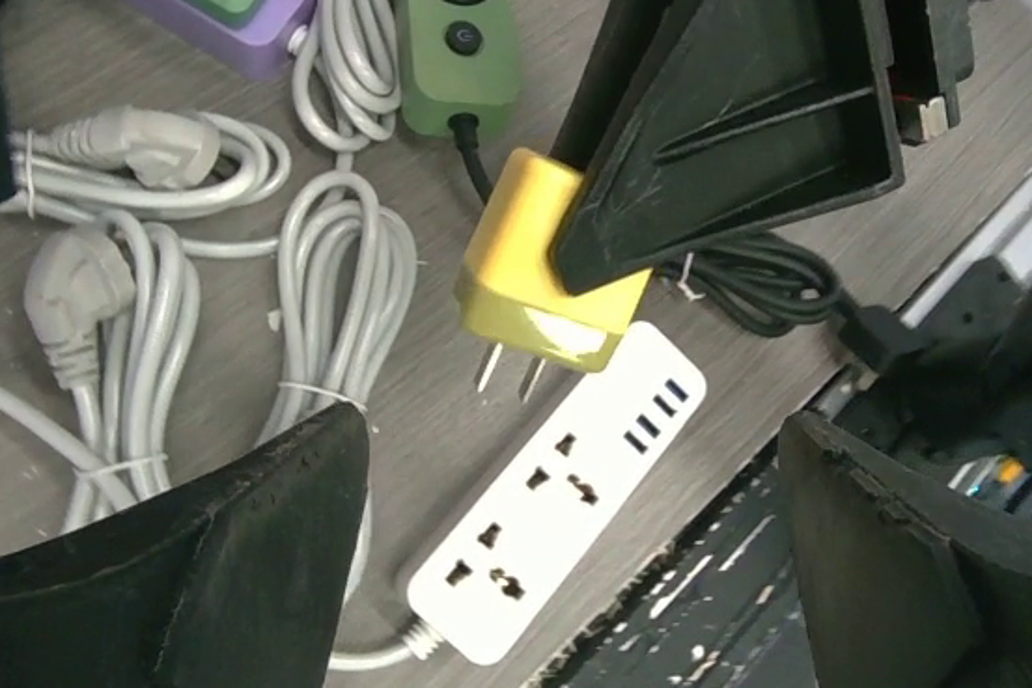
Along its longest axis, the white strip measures 15.8 cm.
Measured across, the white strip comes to 4.9 cm.
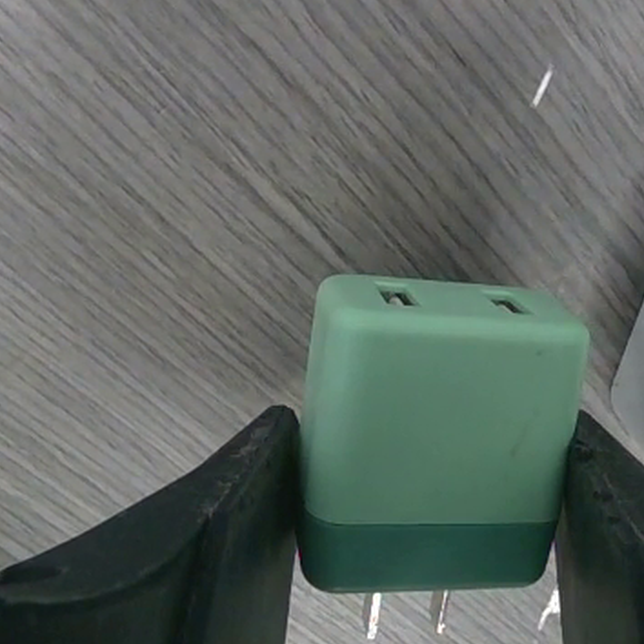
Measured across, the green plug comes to 4.0 cm.
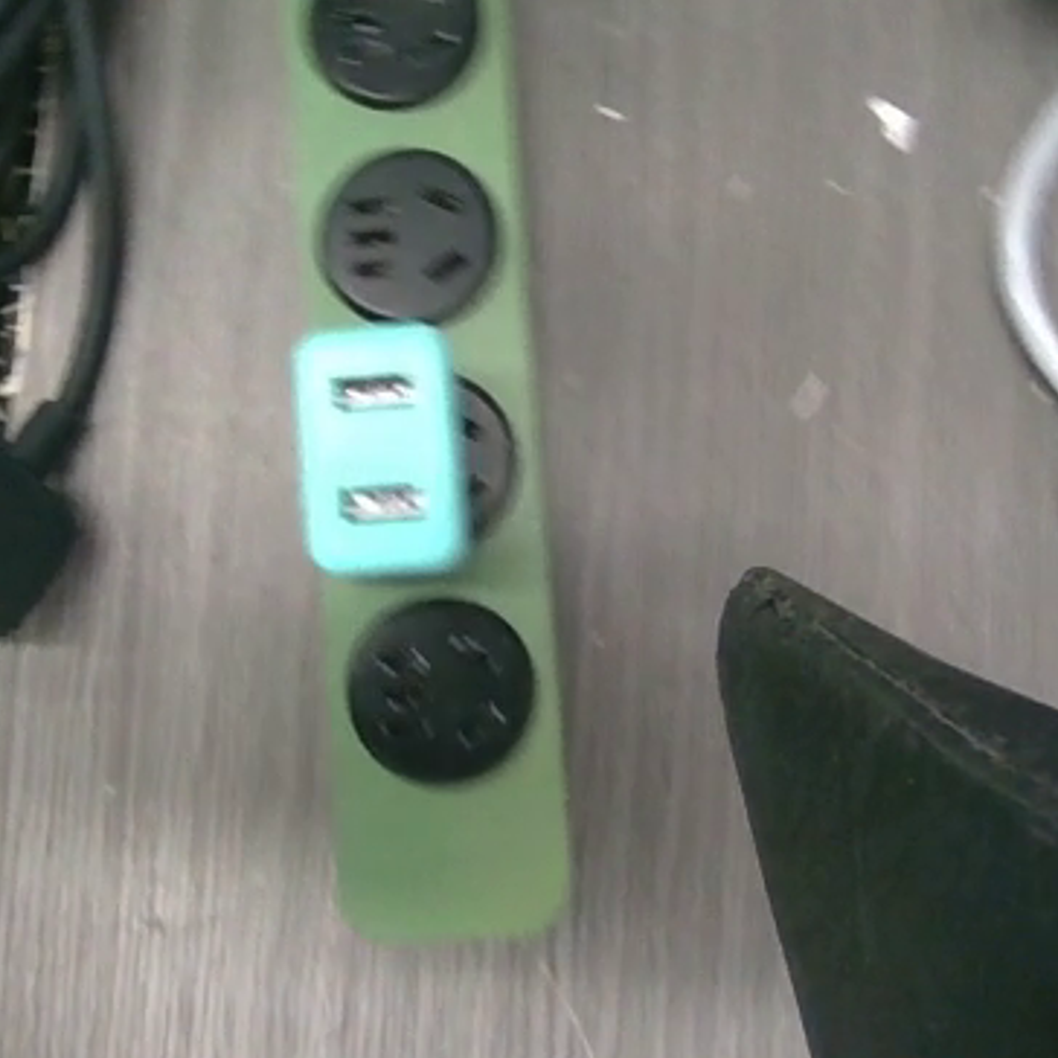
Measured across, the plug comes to 2.6 cm.
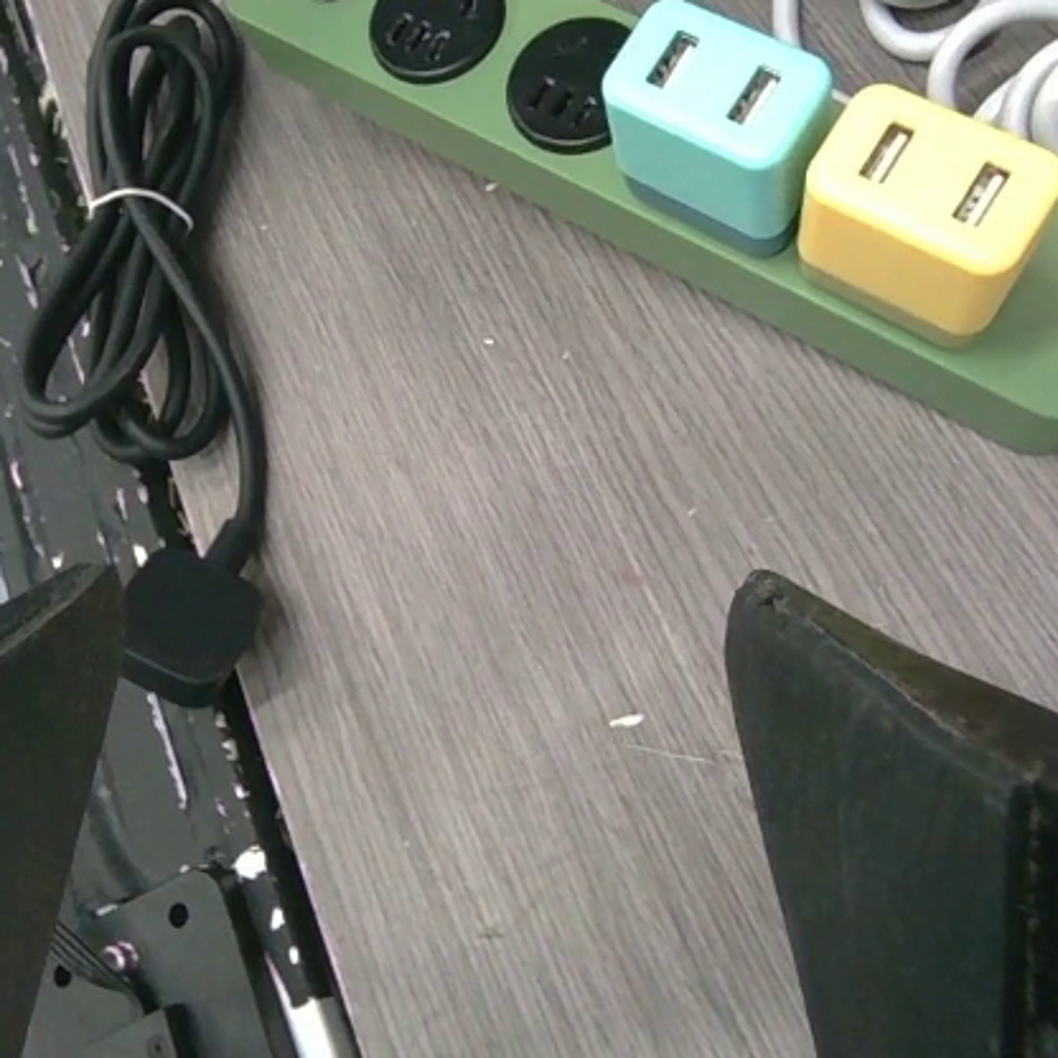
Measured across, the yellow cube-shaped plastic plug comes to 4.1 cm.
